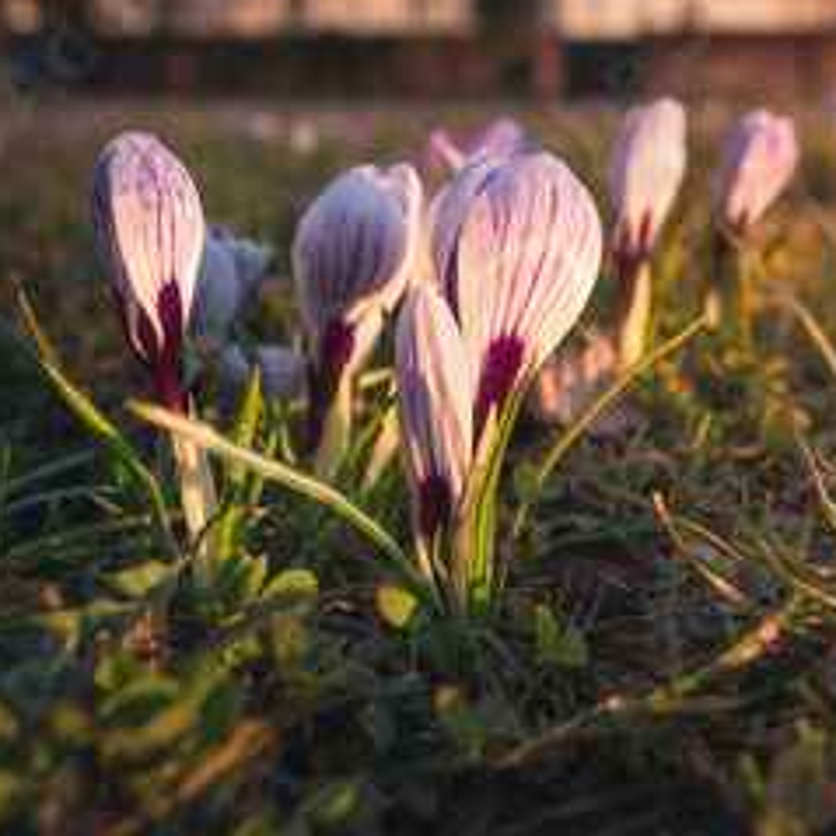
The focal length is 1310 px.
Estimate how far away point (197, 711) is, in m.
0.331
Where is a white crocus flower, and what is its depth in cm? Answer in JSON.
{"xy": [351, 288], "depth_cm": 34.3}
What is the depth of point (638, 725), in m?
0.336
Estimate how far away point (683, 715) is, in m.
0.338
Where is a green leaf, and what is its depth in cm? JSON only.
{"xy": [295, 487], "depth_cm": 34.1}
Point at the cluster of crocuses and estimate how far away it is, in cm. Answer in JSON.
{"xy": [428, 281], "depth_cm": 34.3}
